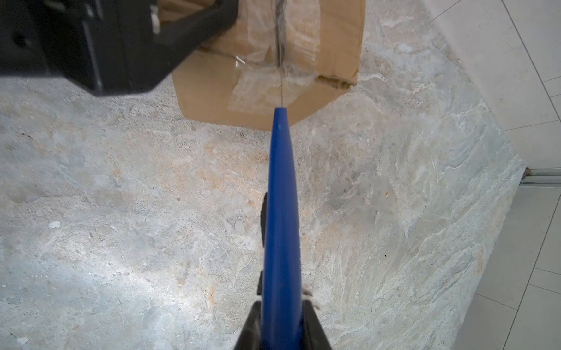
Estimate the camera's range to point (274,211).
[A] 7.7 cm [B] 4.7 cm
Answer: A
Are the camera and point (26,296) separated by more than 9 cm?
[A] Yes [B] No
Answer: A
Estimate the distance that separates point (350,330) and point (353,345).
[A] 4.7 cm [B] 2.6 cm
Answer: B
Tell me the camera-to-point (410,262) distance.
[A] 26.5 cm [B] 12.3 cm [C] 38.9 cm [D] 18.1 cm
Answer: C
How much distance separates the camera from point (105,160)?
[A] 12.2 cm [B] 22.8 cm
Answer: B
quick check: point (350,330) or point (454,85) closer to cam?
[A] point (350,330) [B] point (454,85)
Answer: A
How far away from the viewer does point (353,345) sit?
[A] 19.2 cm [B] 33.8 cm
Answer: B
